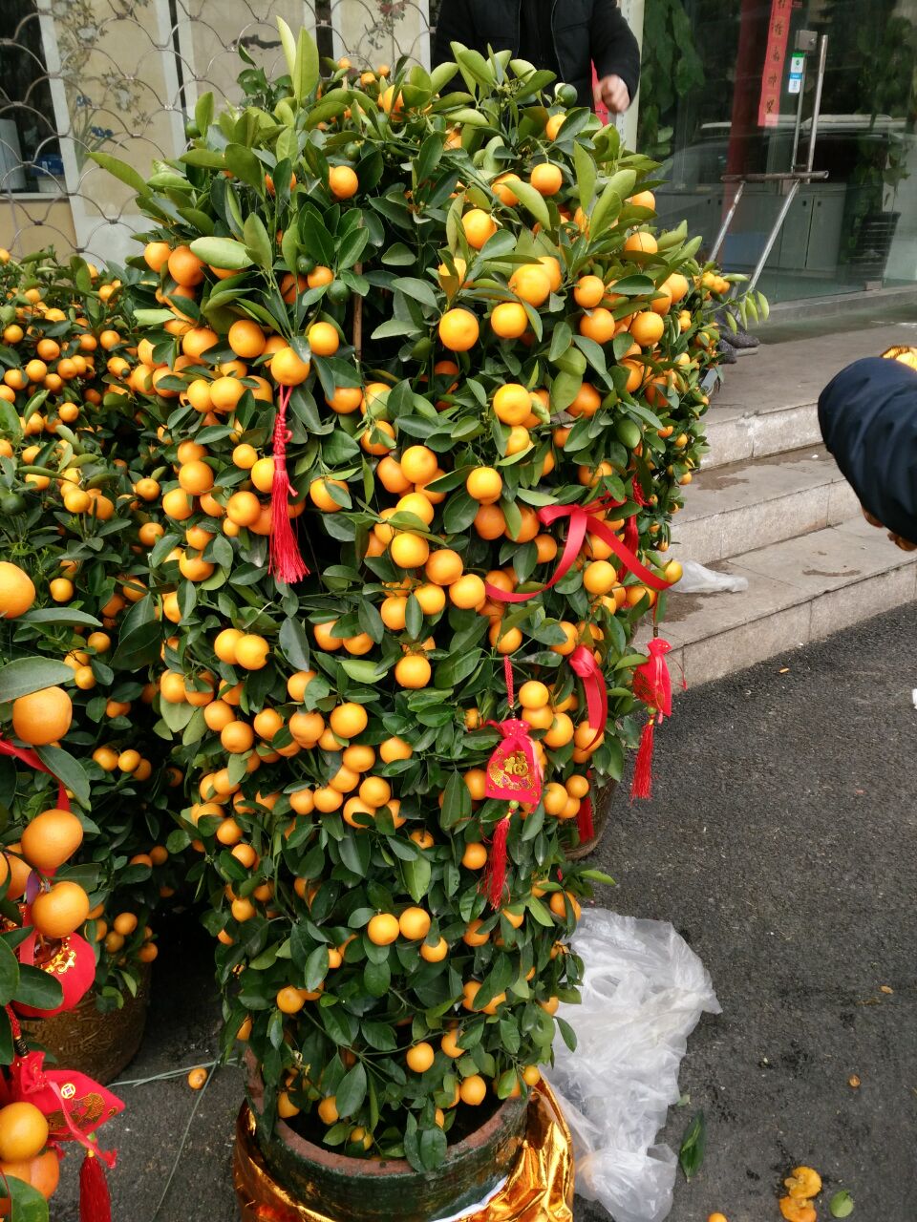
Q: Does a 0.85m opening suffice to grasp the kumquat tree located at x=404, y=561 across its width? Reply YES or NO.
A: YES.
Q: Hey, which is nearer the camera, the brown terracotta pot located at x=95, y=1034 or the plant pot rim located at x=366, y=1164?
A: The plant pot rim.
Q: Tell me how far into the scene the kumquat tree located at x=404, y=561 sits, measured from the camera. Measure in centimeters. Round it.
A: Around 127cm.
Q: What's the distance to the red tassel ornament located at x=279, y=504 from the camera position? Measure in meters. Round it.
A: Around 1.27m.
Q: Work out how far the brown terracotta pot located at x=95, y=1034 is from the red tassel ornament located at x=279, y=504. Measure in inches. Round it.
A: Around 37in.
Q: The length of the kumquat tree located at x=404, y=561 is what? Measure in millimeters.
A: Around 1077mm.
